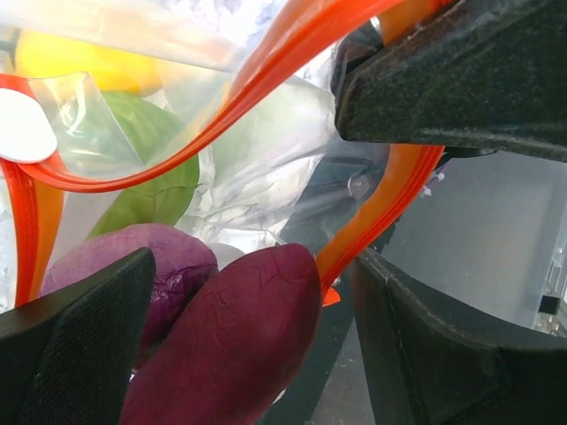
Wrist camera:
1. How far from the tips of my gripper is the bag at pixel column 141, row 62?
20.7 cm
